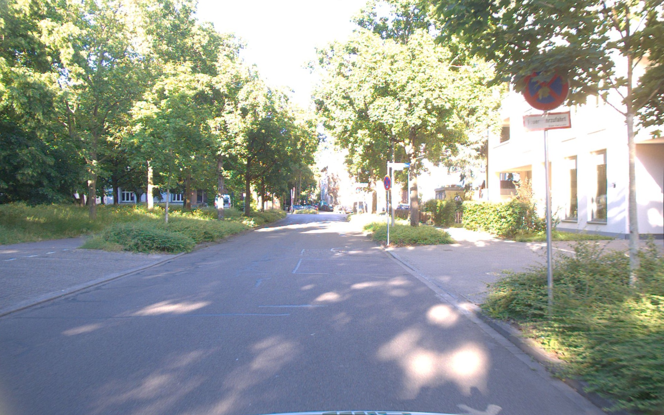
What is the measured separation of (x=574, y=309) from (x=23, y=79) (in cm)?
1834

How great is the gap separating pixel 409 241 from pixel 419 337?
50.6 feet

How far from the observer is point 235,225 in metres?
31.4

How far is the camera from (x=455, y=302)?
353 inches

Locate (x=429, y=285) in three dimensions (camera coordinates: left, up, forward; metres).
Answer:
(-1.83, -1.54, 11.06)

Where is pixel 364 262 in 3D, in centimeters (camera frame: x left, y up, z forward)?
(-76, -156, 1558)

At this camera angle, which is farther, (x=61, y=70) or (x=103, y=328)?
(x=61, y=70)

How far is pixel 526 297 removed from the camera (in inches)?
294

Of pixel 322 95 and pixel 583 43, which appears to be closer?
pixel 583 43

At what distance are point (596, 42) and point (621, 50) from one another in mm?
416

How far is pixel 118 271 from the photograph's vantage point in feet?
44.4

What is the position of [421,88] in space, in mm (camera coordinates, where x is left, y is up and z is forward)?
(-2915, 3840, 19464)

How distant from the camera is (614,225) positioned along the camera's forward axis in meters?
22.7

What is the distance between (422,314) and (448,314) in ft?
1.32

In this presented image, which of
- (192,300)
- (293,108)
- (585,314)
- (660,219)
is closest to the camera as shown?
(585,314)

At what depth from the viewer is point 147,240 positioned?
18273 mm

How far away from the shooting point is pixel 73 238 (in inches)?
853

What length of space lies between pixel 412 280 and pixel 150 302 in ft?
17.6

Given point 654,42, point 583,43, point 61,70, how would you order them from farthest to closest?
1. point 61,70
2. point 654,42
3. point 583,43

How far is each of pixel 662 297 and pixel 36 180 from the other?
20264 mm

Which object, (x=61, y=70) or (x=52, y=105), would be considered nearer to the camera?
(x=52, y=105)

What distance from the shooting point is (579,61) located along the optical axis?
20.3ft

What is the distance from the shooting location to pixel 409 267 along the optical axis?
1466cm
